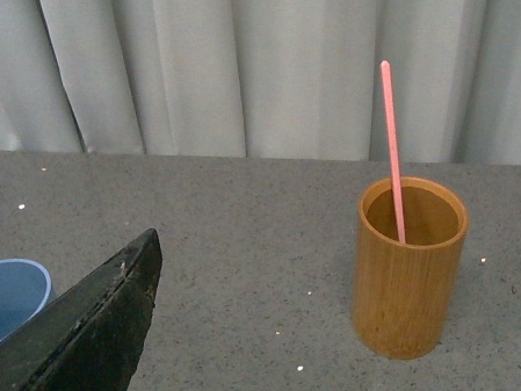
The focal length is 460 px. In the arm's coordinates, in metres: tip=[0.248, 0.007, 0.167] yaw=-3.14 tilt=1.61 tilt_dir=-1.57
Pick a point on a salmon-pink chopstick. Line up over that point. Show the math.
Salmon-pink chopstick: at (385, 63)
Where the gripper would land: below the image
Error right in the image ≈ 0.052 m
Error up in the image ≈ 0.268 m
Image right, in the arm's axes = (cos(yaw), sin(yaw)) = (cos(-3.14), sin(-3.14)) = (-1.000, -0.002)
Image up, in the arm's axes = (-sin(yaw), cos(yaw)) = (0.002, -1.000)
Move = error right * image right + error up * image up = 0.052 * (-1.000, -0.002) + 0.268 * (0.002, -1.000) = (-0.051, -0.268) m
New position = tip + move = (0.248, 0.007) + (-0.051, -0.268) = (0.197, -0.261) m
Length of the move = sqrt((-0.051)^2 + (-0.268)^2) = 0.273 m
Lined up before the move (within 0.02 m)? 0.273 >= 0.02, so no
